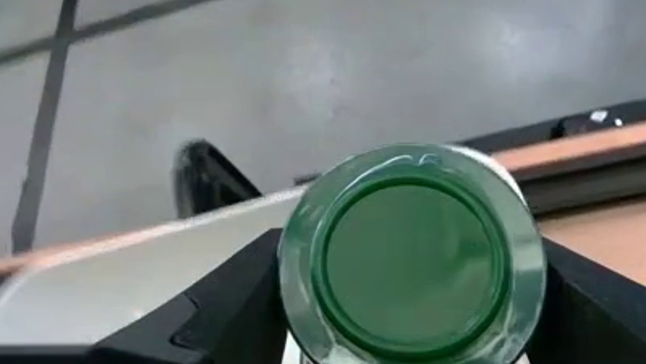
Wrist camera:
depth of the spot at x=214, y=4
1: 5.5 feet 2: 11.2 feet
1: 5.5 feet
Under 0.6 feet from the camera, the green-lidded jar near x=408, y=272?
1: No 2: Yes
2: Yes
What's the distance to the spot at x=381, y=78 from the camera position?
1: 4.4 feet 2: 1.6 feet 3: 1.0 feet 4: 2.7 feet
1: 4.4 feet
